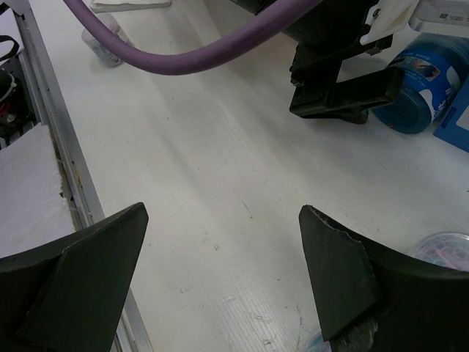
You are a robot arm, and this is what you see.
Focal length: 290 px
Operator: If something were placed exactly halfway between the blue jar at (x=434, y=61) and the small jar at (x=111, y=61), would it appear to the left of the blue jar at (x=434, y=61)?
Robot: Yes.
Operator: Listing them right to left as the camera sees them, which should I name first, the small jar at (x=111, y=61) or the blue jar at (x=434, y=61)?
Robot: The blue jar.
